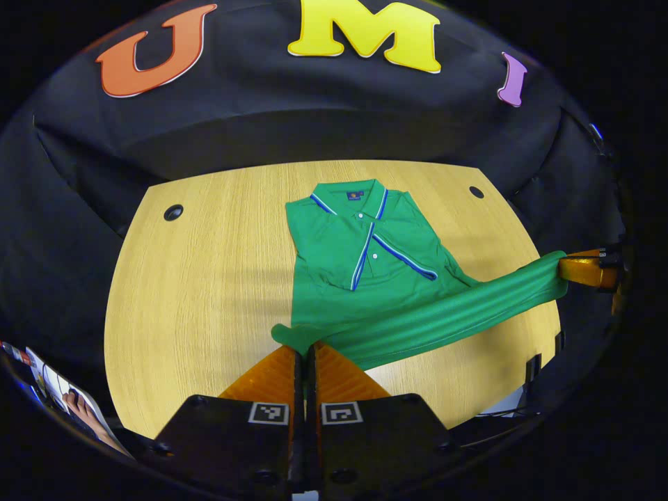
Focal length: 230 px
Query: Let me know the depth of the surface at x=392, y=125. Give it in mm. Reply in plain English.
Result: The depth of the surface at x=392, y=125 is 349 mm.
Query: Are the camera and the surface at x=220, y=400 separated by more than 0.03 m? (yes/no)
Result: yes
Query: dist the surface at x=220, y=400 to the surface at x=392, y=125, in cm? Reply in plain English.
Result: A string stretched from the surface at x=220, y=400 to the surface at x=392, y=125 would measure 47 cm.
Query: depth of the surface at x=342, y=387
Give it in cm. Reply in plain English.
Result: The depth of the surface at x=342, y=387 is 8 cm.
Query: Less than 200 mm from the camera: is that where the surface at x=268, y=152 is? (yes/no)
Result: no
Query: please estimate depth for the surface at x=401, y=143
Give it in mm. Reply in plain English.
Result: The surface at x=401, y=143 lies at roughly 397 mm from the camera.
